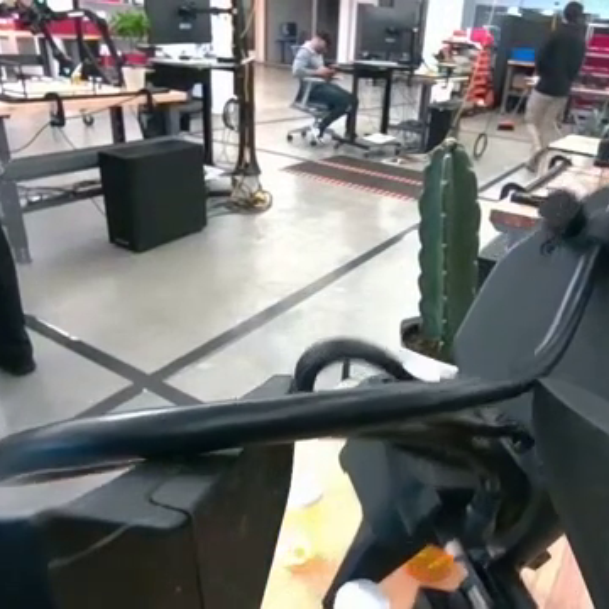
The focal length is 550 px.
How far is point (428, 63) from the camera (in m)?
5.417
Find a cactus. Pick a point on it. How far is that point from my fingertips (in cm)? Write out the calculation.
Where the fingertips would meet: pixel (426, 404), depth ≈ 11.0 cm
Cactus: pixel (449, 205), depth ≈ 57.8 cm
Forward = object depth - fingertip depth = 57.8 - 11.0 = 46.8 cm
Right of the fingertips ≈ 6.7 cm
Down from the fingertips ≈ -12.8 cm
Straight-line distance = sqrt(forward^2 + right^2 + down^2) = sqrt(46.8^2 + 6.7^2 + (-12.8)^2) = 49.0 cm
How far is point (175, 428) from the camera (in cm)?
7.2
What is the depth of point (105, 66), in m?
3.561
